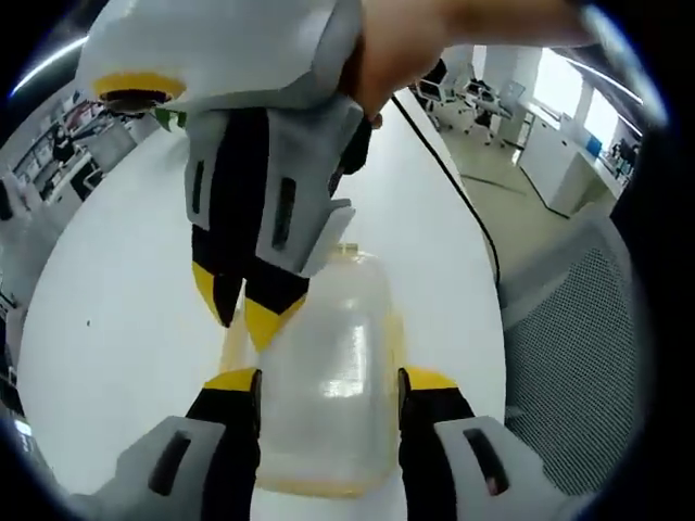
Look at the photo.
Q1. Find the real distance, not the image one, between the spot at [270, 448] and the spot at [328, 315].
A) 15 centimetres B) 7 centimetres C) 4 centimetres D) 29 centimetres
A1. A

Q2. i need the depth for the spot at [270, 448]
A) 8 centimetres B) 15 centimetres
A2. B

Q3. Of the two, the spot at [321, 274] and the spot at [162, 168], which is closest to the camera?
A) the spot at [321, 274] B) the spot at [162, 168]
A3. A

